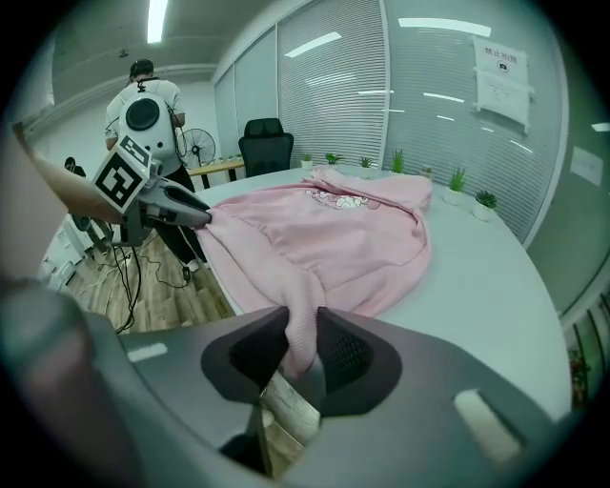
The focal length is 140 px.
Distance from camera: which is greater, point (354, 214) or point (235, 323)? The farther one is point (354, 214).
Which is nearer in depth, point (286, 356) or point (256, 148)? Pretty sure it's point (286, 356).
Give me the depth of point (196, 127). Close to 83.3 inches.
